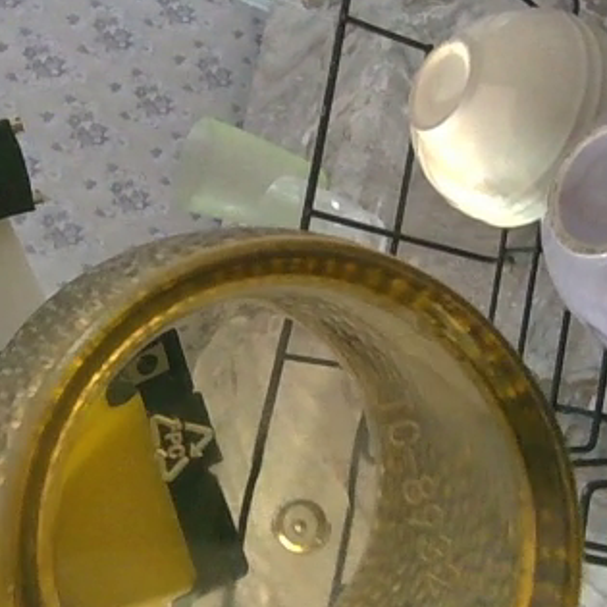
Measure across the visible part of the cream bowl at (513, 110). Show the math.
Physical span ≈ 10.6 cm
Edges: (443, 198), (567, 11)
Span in pixels = √((567 - 443)² + (198 - 11)²) = 224 px
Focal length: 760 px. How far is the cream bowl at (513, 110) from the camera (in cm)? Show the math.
Distance = focal length × physical span / span in pixels = 760 × 10.6 / 224 = 36.0 cm
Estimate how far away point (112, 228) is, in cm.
84.8
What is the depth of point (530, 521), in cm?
6.7
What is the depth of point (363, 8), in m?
0.666
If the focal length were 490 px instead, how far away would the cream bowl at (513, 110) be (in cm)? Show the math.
Distance = focal length × physical span / span in pixels = 490 × 10.6 / 224 = 23.2 cm
